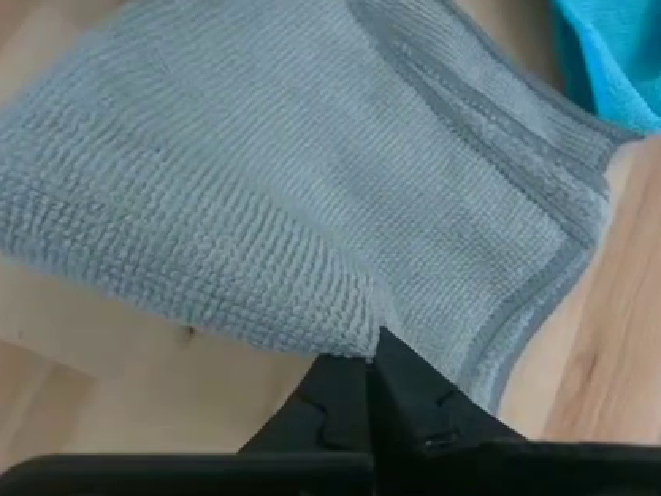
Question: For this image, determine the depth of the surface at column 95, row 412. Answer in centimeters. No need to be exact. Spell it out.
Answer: Fourteen centimetres

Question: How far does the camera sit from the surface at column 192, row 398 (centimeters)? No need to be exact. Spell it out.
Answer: Fifteen centimetres

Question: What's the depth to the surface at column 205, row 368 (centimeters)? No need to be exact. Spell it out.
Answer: Fifteen centimetres

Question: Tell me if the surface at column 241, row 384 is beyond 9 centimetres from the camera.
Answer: Yep

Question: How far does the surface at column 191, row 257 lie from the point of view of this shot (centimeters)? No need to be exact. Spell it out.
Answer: Ten centimetres

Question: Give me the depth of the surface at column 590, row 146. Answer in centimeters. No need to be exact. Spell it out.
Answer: Eighteen centimetres

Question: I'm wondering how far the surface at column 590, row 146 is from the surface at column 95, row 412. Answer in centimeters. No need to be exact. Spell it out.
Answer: Eighteen centimetres

